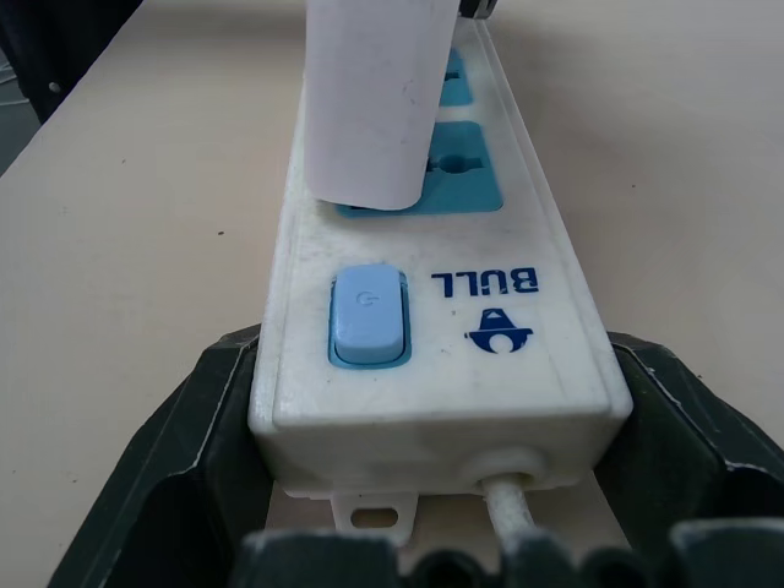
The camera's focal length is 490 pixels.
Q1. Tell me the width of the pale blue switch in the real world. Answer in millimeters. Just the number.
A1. 11

